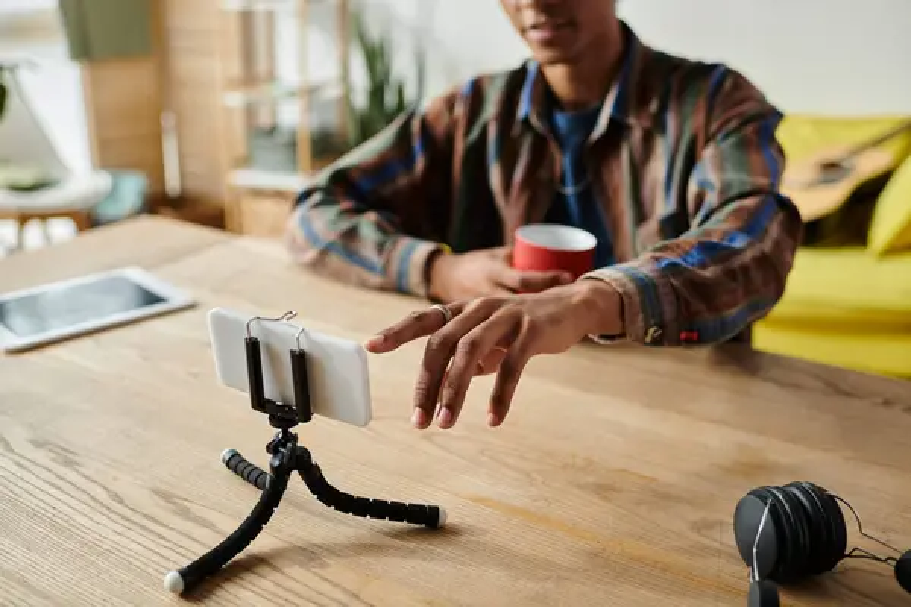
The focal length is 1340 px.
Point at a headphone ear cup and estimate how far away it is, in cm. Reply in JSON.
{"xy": [788, 540], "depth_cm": 100.2}
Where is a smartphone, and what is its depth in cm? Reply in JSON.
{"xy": [275, 351], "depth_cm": 102.8}
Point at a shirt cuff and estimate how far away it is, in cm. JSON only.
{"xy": [641, 305], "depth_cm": 129.2}
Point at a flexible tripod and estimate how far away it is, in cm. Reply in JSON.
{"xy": [283, 474], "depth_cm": 107.3}
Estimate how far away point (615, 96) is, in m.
1.61
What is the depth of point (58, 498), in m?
1.12
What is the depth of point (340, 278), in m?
1.59
